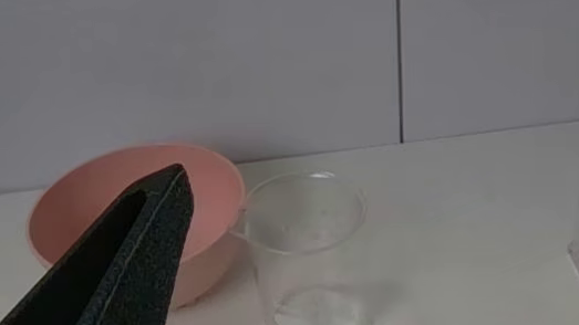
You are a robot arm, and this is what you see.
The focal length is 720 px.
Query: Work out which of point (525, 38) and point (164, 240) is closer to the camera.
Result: Point (164, 240)
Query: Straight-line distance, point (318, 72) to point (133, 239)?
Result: 53.6 cm
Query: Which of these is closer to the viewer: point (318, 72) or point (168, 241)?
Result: Point (168, 241)
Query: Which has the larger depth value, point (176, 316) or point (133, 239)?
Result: Point (176, 316)
